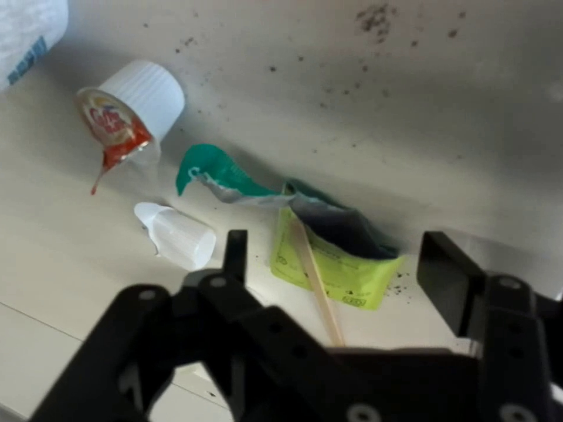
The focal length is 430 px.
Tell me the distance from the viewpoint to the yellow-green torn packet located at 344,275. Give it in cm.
19.2 centimeters.
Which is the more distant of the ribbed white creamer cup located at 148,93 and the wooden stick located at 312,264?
The wooden stick.
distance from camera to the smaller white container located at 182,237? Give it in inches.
8.7 inches.
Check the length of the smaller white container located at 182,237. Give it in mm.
45 millimeters.
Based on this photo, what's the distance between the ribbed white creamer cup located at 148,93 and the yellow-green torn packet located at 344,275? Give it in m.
0.112 meters.
